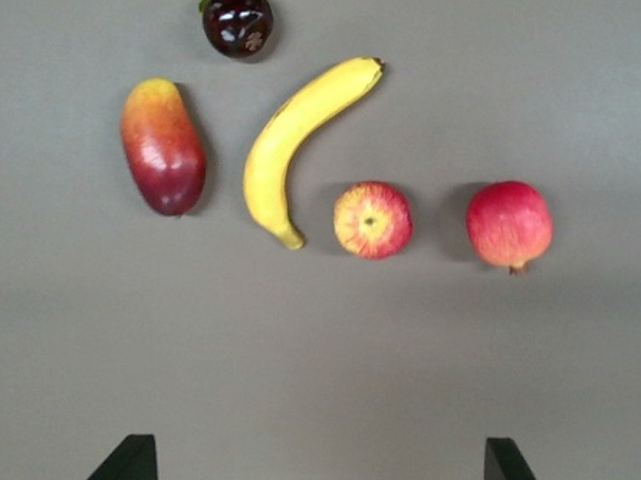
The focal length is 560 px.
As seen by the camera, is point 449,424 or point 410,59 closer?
point 410,59

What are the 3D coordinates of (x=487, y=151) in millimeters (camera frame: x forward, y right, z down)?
(532, 162, -85)

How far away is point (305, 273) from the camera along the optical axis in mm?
562

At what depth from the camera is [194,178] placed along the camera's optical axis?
0.509 metres

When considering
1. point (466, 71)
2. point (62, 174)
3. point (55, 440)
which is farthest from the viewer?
point (55, 440)

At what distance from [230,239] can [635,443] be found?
483 mm

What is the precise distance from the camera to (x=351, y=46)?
52.3cm

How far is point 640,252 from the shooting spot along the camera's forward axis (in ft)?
1.767

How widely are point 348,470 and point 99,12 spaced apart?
20.46 inches

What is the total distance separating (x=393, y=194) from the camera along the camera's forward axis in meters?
0.487

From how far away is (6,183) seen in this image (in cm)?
56.0

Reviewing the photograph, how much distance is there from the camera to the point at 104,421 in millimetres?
599

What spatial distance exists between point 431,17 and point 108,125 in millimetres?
321

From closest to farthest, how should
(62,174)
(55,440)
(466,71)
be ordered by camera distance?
1. (466,71)
2. (62,174)
3. (55,440)

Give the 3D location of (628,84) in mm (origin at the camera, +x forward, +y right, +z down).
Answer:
(514, 294, -149)

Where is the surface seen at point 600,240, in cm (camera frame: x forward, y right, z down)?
(53.9, 28.0, 0.1)

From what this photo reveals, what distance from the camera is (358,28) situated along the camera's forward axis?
520mm

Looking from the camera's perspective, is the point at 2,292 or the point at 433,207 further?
the point at 2,292

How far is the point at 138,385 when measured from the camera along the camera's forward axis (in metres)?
0.590

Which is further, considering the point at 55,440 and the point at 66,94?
the point at 55,440

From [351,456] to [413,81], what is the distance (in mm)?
393

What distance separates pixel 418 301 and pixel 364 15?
0.917 ft

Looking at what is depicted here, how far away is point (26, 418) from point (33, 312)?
0.393 ft
